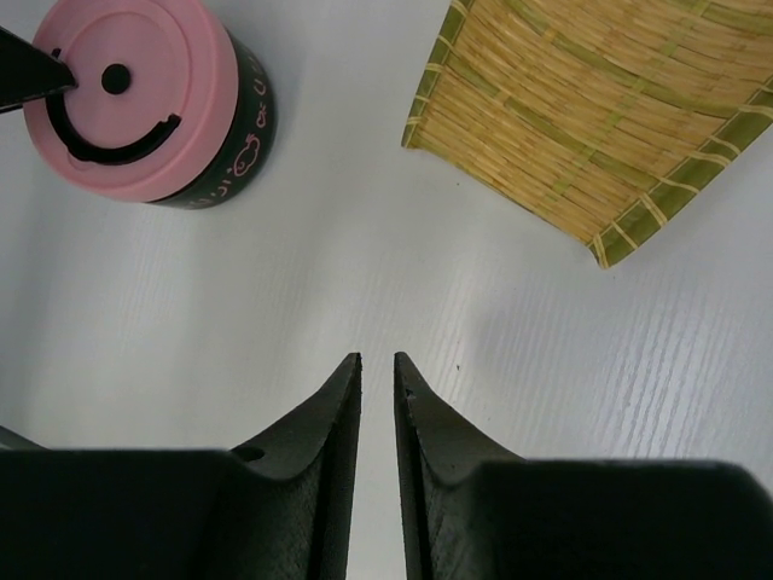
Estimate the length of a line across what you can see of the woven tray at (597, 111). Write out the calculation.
Physical size ~ 16.1 cm
Edge pixels: (405, 133), (760, 133)
Apparent size = 760 - 405 = 355 px
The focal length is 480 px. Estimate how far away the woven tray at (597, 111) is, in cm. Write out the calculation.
Depth = focal length * physical size / apparent size = 480 * 16.1 / 355 = 21.8 cm
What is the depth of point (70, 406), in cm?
36.2
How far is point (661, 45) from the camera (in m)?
0.236
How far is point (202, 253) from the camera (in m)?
0.325
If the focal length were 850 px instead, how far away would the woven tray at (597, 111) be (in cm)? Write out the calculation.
Depth = focal length * physical size / apparent size = 850 * 16.1 / 355 = 38.5 cm
